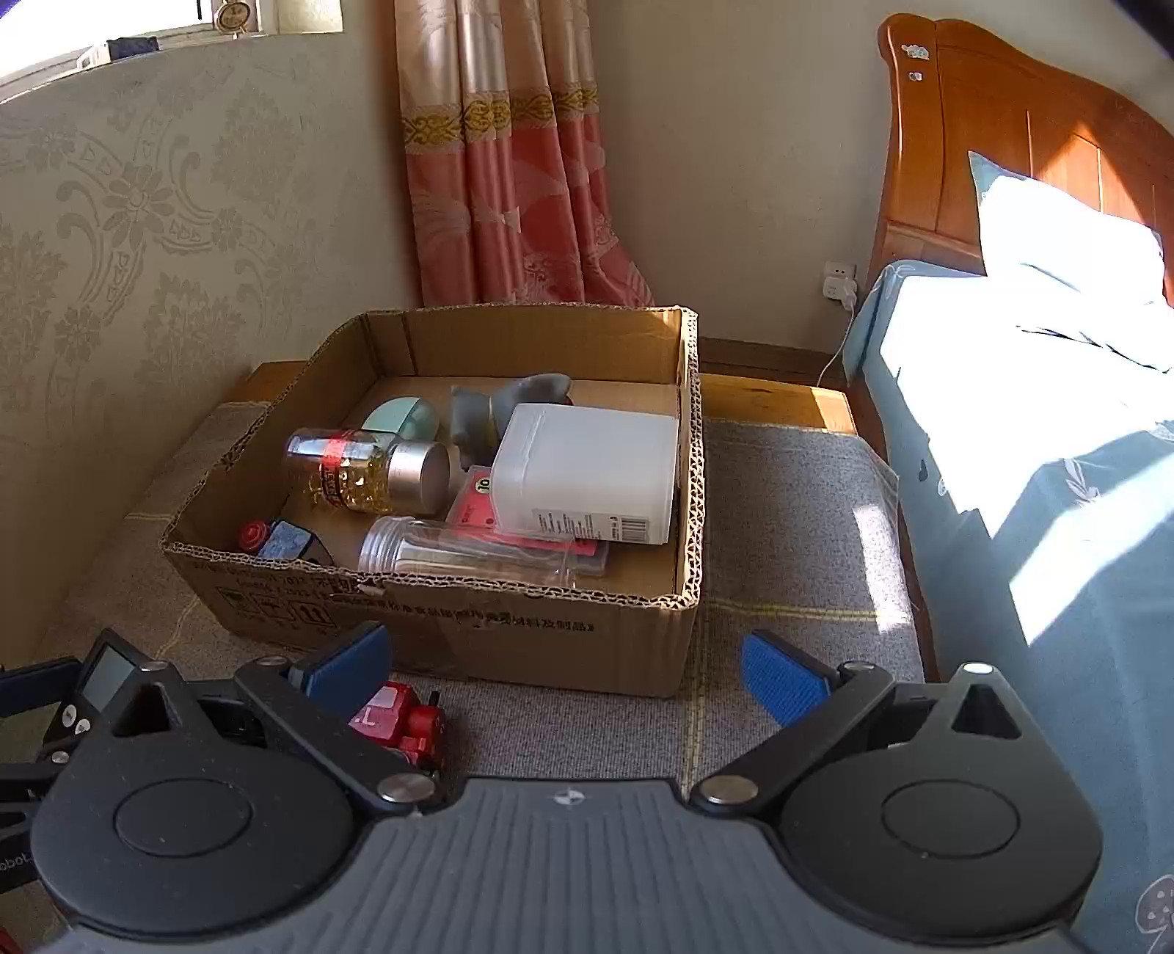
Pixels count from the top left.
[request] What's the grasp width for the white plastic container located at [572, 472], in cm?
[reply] 8.3
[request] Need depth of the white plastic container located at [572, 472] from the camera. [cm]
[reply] 24.7
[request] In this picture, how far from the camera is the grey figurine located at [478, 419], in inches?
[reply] 12.2
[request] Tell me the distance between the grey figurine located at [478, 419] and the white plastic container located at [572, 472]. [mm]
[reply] 90
